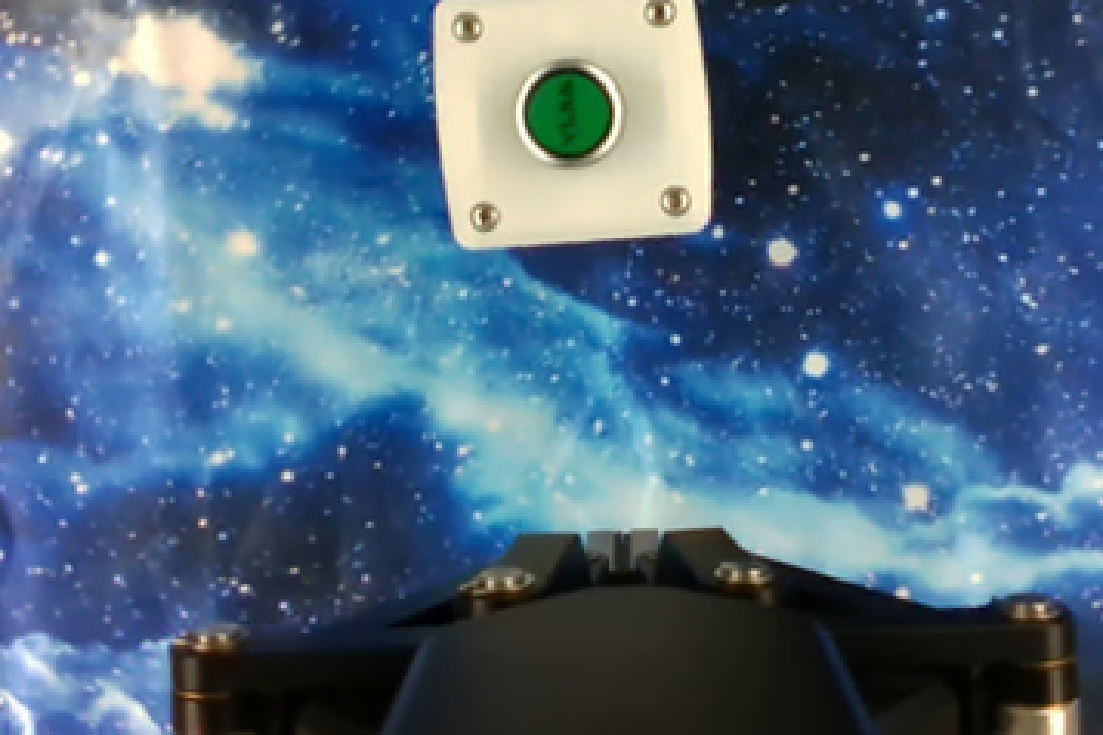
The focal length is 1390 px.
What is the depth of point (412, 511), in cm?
45.4
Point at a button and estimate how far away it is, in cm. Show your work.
Position in the image: (570, 106)
Edges: (523, 112), (619, 112)
Size in the image = 619 − 523 = 96 px
Physical size ≈ 2.5 cm
Depth = focal length × physical size / size in the image = 1390 × 2.5 / 96 = 36.2 cm
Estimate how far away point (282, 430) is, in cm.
45.3
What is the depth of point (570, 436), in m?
0.45
